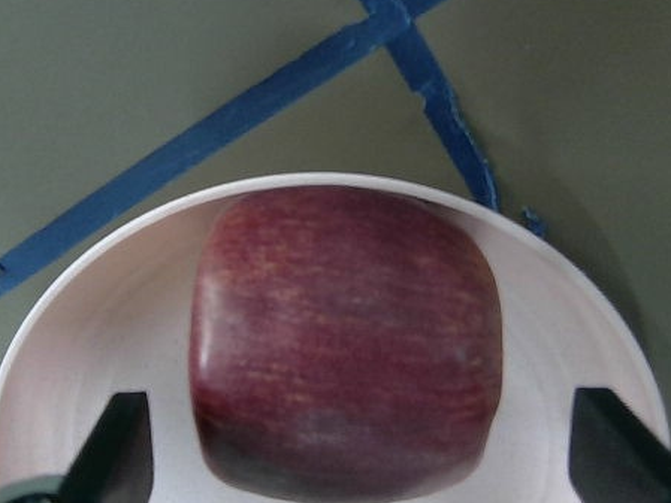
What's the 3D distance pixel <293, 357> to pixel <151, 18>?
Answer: approx. 108 mm
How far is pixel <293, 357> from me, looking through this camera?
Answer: approx. 136 mm
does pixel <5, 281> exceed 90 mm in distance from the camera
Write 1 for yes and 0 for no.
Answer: 1
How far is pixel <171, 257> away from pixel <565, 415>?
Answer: approx. 127 mm
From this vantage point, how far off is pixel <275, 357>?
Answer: approx. 136 mm
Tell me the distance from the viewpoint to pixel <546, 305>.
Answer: approx. 196 mm
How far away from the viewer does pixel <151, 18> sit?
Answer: approx. 189 mm
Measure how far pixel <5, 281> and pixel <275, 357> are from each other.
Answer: approx. 118 mm
